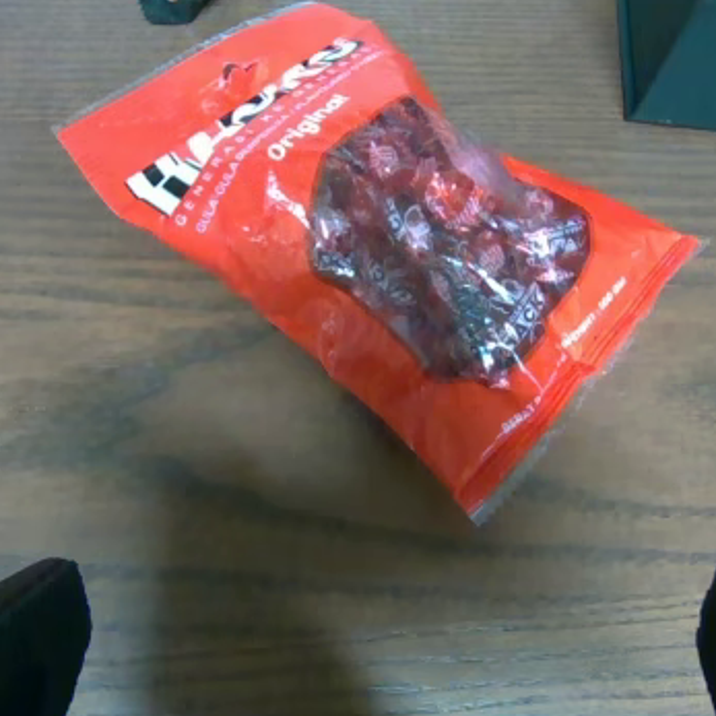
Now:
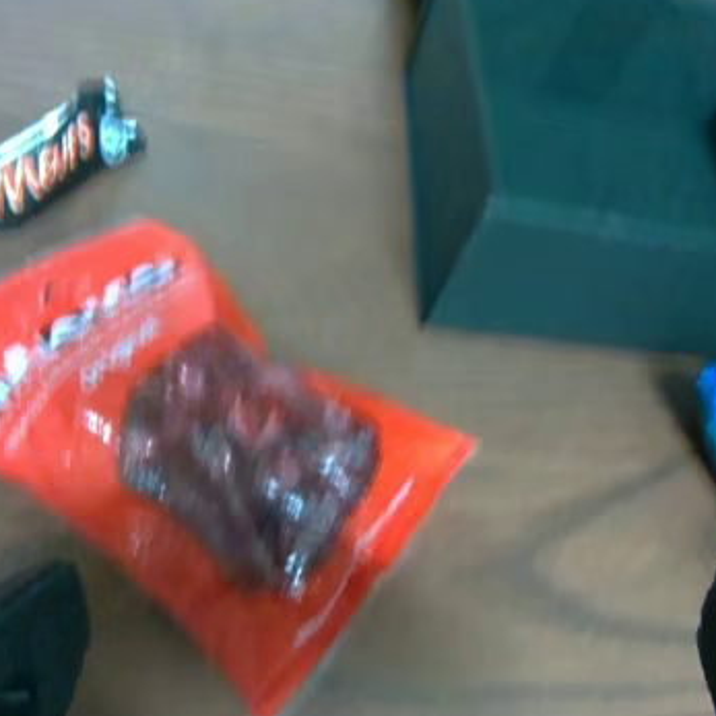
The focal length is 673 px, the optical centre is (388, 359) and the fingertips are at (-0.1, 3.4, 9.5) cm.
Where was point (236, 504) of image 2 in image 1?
[434, 289]
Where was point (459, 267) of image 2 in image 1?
[681, 39]
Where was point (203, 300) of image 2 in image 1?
[390, 76]
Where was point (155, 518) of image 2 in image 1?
[347, 306]
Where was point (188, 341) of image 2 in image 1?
[378, 117]
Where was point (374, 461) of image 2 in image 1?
[584, 253]
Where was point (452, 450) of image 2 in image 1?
[670, 249]
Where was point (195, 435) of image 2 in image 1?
[389, 216]
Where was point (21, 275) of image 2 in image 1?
[200, 53]
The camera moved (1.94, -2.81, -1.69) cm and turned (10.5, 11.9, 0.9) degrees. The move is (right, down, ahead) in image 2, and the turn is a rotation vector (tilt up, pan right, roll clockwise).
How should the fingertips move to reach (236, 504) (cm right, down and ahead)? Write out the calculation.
Same point in image 1: (434, 289)
Lens distortion: small
Corrected for the turn = (434, 289) rotated by (-10.5, -11.9, -0.9) degrees = (293, 413)
Shift in y = 413 - 504 = -91 px
Pixels from centre = 413 - 359 = 54 px
Depth = (focal length * move down - pixels from centre * move ahead) / shift = (673 * (-2.81) - 54 * (-1.69)) / (-91) = (-1891.13 - (-91.26)) / (-91) = -1799.87 / (-91) = 19.8 cm
Right of the camera = (x - centre x) * depth / focal length = (236 - 388) * 19.8 / 673 = -4.5 cm
Down from the camera = (y - centre y) * depth / focal length = (504 - 359) * 19.8 / 673 = 4.3 cm
Offset = (right, down, depth) - fingertips = (-4.5, 4.3, 19.8) - (-0.1, 3.4, 9.5) = (-4.4, 0.9, 10.3) cm
Between the fingers? no
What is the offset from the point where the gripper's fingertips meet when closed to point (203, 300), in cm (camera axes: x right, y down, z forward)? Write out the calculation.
Same point in image 1: (390, 76)
Lens distortion: small
Corrected for the turn = (390, 76) rotated by (-10.5, -11.9, -0.9) degrees = (248, 209)
Shift in y = 209 - 300 = -91 px
Pixels from centre = 209 - 359 = -150 px
Depth = (focal length * move down - pixels from centre * move ahead) / shift = (673 * (-2.81) - (-150) * (-1.69)) / (-91) = (-1891.13 - 253.5) / (-91) = -2144.63 / (-91) = 23.6 cm
Right of the camera = (x - centre x) * depth / focal length = (203 - 388) * 23.6 / 673 = -6.5 cm
Down from the camera = (y - centre y) * depth / focal length = (300 - 359) * 23.6 / 673 = -2.1 cm
Offset = (right, down, depth) - fingertips = (-6.5, -2.1, 23.6) - (-0.1, 3.4, 9.5) = (-6.4, -5.5, 14.1) cm
Between the fingers? no
